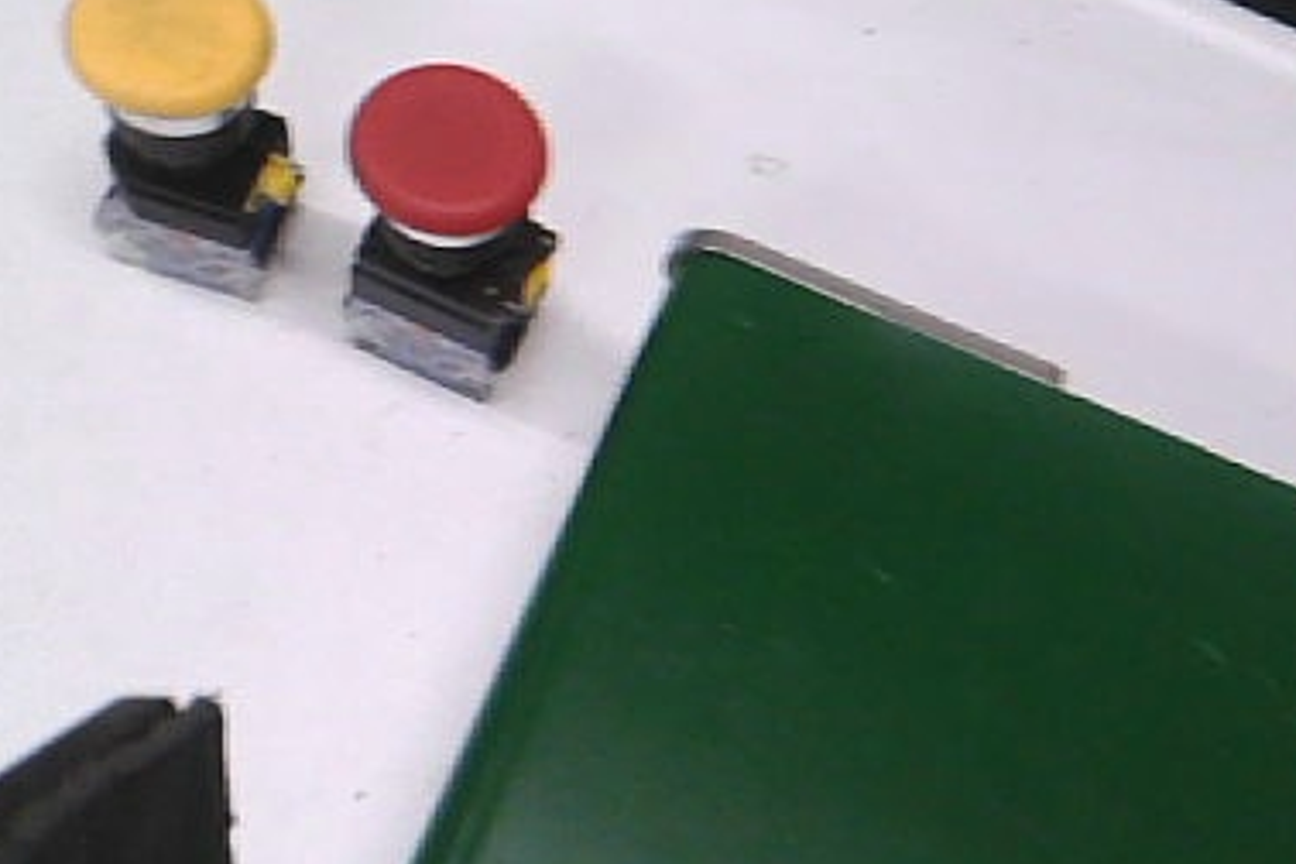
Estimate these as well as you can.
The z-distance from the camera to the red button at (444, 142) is 324 mm.
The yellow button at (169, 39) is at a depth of 323 mm.
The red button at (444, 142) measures 38 mm across.
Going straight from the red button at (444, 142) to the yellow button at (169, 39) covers 55 mm.
